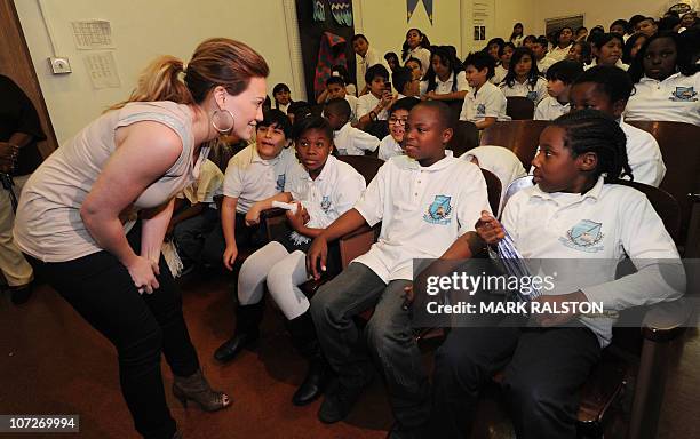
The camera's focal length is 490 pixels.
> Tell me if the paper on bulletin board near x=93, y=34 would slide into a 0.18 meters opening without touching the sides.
No
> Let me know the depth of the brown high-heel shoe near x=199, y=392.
1.73 meters
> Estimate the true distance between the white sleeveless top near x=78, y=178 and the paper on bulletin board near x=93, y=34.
2.31 meters
